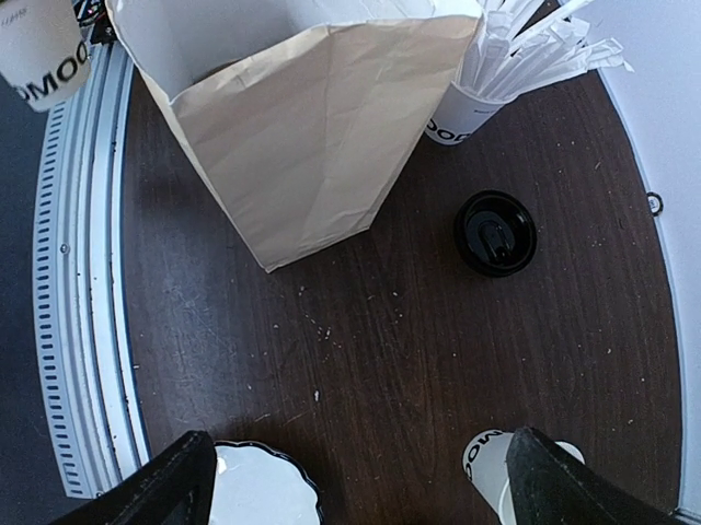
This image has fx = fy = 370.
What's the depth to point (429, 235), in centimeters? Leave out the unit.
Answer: 38
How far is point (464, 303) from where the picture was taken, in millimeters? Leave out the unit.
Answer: 371
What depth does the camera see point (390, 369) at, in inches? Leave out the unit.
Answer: 14
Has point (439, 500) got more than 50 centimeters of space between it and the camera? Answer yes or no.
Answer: no
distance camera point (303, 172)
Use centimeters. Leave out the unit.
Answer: 18
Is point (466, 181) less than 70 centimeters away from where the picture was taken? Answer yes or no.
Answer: yes
